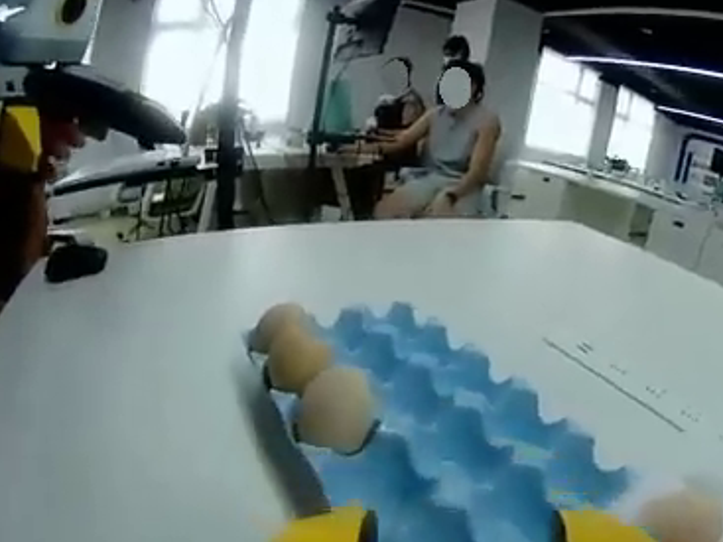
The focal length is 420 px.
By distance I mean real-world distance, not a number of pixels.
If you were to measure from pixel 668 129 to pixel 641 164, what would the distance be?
84.9 cm

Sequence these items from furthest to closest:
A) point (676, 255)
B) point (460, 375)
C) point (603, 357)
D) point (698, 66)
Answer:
point (698, 66), point (676, 255), point (603, 357), point (460, 375)

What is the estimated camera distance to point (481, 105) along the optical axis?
2.139m

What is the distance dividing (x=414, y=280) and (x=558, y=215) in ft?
9.292

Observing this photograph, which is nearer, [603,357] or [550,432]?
[550,432]

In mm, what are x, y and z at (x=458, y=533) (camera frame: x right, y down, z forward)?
(36, 111, 146)

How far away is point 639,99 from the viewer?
537.0cm

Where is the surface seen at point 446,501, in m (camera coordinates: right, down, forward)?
(0.032, 0.098, 0.153)

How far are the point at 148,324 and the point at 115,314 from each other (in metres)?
0.052

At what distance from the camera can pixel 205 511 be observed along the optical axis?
179mm

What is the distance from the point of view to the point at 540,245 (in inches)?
28.99

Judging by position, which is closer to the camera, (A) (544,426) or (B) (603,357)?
(A) (544,426)

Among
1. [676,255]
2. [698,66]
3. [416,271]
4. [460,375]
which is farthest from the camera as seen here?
[698,66]

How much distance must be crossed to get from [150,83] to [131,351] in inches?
179.69

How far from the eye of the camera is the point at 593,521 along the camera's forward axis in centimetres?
7.8

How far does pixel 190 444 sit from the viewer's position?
22.4 centimetres

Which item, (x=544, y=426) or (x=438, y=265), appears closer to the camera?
(x=544, y=426)

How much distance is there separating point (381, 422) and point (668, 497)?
151 mm

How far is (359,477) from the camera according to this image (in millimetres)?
185

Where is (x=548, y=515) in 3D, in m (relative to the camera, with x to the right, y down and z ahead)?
(0.083, 0.115, 0.154)

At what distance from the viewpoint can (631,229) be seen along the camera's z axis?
3.252m

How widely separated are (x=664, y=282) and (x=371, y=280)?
21.44 inches

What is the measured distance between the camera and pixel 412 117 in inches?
106.11
